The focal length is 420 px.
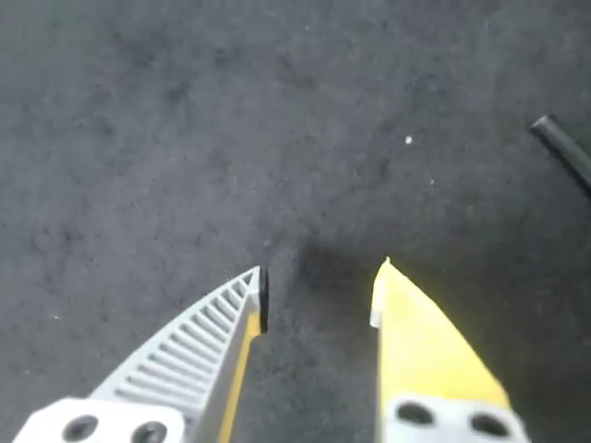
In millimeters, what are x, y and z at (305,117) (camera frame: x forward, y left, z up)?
(127, -6, 30)

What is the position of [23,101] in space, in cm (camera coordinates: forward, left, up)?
(15.0, 9.3, 4.1)

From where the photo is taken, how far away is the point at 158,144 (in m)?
0.140

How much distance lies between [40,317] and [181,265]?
2.52 inches

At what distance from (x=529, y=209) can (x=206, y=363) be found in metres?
0.093

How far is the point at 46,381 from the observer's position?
16.4 cm

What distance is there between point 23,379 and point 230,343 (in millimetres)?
121

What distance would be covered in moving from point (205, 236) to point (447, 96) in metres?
0.085

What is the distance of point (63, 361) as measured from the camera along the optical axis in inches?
6.32

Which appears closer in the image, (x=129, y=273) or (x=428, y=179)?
(x=428, y=179)

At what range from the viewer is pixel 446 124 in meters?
0.117

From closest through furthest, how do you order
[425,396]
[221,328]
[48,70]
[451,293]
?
[425,396] → [221,328] → [451,293] → [48,70]

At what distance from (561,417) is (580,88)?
92 millimetres

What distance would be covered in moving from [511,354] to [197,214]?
0.105 metres

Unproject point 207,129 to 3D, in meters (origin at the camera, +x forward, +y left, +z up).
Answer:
(0.135, 0.025, 0.028)

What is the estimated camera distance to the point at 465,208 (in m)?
0.119

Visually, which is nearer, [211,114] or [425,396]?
[425,396]

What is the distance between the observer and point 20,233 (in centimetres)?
15.8

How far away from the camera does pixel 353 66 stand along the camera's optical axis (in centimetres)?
12.1

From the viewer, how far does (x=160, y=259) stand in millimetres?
146

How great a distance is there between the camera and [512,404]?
0.405ft

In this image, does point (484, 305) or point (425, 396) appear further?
point (484, 305)

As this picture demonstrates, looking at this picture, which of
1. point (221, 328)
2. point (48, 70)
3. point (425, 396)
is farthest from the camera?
point (48, 70)
